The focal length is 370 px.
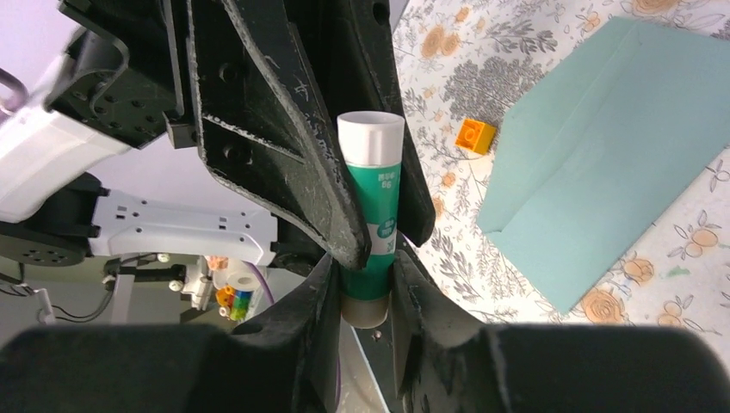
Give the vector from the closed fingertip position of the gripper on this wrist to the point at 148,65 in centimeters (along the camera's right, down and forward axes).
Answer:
(-12.0, -9.8, 5.2)

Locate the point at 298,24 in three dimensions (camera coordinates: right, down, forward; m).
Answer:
(-0.026, -0.070, 0.139)

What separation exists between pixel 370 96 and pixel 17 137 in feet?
0.881

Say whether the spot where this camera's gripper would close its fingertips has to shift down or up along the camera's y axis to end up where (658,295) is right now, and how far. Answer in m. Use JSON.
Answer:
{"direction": "down", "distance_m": 0.041}

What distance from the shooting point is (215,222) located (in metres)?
0.444

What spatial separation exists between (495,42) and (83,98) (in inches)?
15.58

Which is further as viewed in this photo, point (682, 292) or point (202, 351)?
point (682, 292)

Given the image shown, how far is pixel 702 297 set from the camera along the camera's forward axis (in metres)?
0.237

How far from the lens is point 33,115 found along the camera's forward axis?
238 mm

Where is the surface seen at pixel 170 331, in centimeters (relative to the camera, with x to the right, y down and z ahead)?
(-1.8, 1.1, 3.3)

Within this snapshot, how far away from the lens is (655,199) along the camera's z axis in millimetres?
267

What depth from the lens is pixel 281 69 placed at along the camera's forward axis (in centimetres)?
10.7

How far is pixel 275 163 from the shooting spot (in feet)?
0.417

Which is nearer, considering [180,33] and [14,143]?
[180,33]

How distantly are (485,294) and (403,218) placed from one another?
28.5 cm

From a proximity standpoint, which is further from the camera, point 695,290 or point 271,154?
point 695,290

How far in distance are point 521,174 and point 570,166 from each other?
4.8cm

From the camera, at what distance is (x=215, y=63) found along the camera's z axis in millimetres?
127

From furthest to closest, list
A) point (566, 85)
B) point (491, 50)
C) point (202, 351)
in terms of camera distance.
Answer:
point (491, 50)
point (566, 85)
point (202, 351)

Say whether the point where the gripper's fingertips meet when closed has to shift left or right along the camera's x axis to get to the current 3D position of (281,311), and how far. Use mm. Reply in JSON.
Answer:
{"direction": "left", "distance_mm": 19}

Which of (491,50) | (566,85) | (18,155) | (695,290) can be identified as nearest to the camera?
(695,290)

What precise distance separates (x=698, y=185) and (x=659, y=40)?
0.120 metres

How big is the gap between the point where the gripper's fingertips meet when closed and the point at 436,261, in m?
0.307

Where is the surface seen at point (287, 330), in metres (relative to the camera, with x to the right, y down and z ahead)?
(-0.016, 0.023, 0.071)

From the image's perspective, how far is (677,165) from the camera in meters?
0.260

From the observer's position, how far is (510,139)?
0.383m

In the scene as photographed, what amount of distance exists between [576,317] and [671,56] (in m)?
0.211
